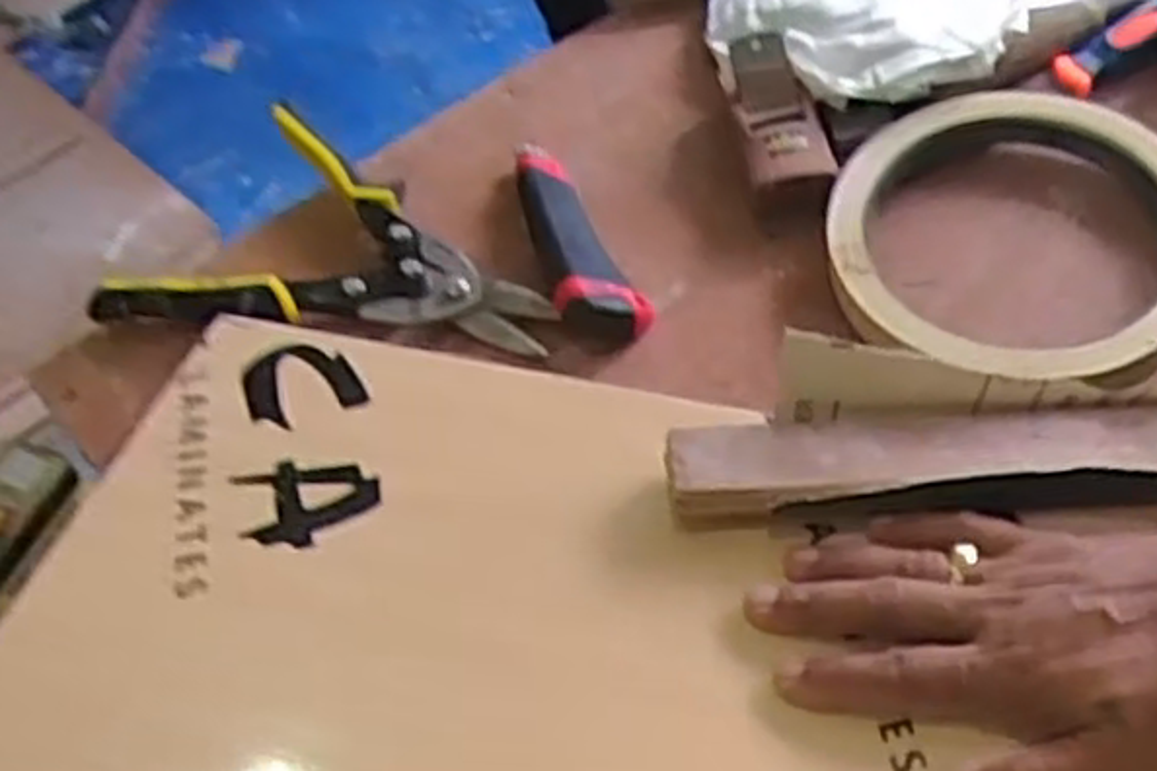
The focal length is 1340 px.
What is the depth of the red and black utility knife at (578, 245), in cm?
70.6
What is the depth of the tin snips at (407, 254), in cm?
72.5
